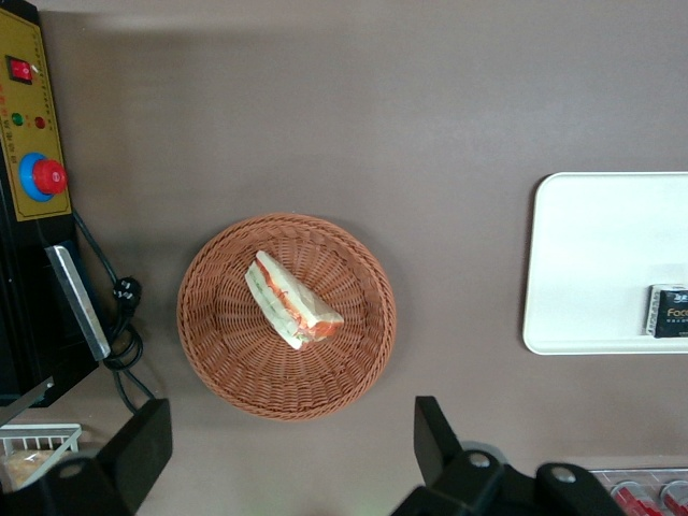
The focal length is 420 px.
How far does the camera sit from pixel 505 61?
0.532 meters

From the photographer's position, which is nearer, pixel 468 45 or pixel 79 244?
pixel 468 45

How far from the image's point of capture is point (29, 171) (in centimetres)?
48.4

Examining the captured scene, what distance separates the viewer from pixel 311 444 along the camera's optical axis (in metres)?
0.665

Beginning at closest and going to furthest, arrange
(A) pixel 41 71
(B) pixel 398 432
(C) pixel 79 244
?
(A) pixel 41 71 < (C) pixel 79 244 < (B) pixel 398 432

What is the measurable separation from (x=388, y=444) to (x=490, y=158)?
0.461 metres

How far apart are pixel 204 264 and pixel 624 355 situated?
0.626 metres

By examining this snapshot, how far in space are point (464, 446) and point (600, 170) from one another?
1.508 feet

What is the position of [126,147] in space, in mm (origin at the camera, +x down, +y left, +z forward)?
(-156, 297, 558)

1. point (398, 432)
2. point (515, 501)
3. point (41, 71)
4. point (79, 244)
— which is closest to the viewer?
point (515, 501)

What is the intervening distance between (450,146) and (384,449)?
47.5cm

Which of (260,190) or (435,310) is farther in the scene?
(435,310)

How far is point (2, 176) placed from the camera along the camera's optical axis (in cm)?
44.5

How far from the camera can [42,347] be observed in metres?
0.503

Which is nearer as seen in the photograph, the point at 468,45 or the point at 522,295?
the point at 468,45

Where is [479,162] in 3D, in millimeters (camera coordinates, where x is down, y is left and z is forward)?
(-136, -179, 561)

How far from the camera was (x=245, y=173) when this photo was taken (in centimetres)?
56.6

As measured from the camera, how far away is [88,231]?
22.82 inches

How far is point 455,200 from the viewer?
0.573 metres

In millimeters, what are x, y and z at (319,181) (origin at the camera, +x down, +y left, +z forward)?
(-112, 37, 567)

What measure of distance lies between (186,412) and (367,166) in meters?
0.468

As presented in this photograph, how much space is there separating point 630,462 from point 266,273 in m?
0.655

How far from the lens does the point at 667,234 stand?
58.1cm
